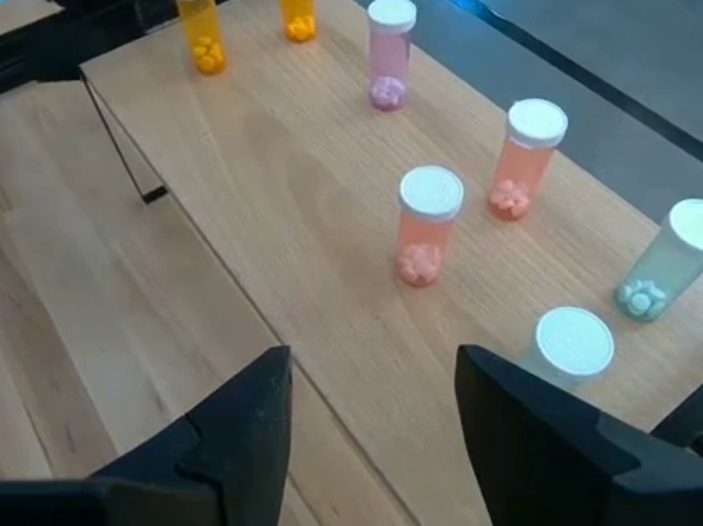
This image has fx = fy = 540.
Would a person facing the camera need to reach to their right to get the small bottle seen at (700,232)? no
Would a person facing the camera need to reach to their left to get the small bottle seen at (700,232)? yes
